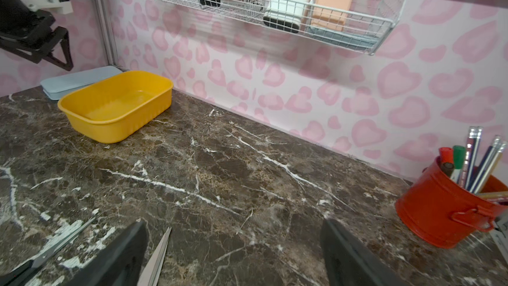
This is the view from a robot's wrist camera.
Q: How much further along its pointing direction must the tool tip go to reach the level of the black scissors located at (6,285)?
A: Approximately 5.9 centimeters.
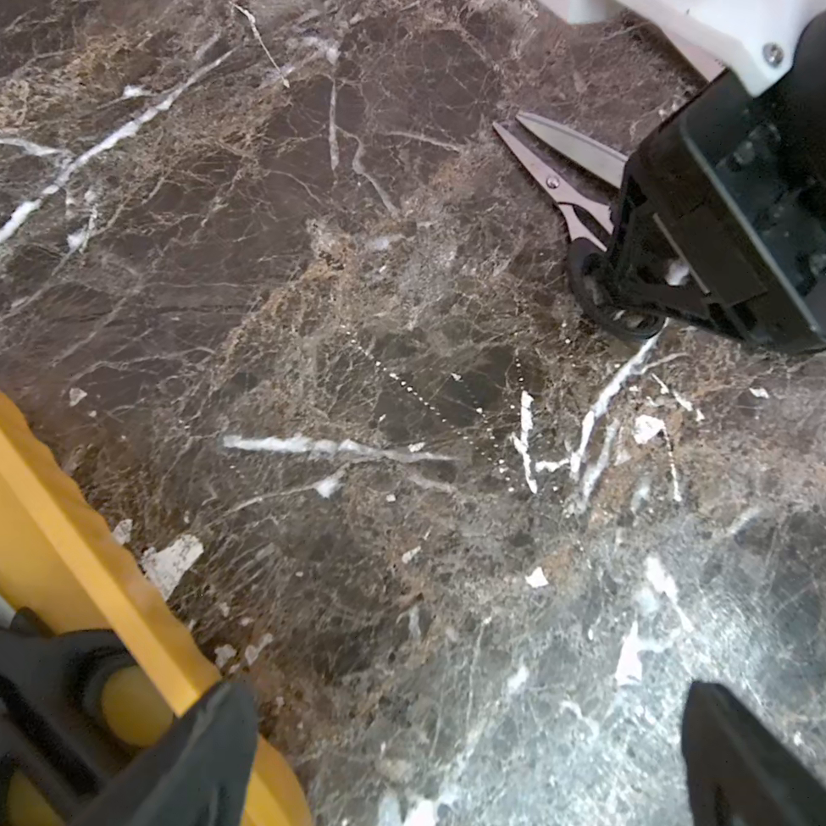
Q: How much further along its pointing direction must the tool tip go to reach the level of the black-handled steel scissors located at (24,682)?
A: Approximately 5.1 centimeters.
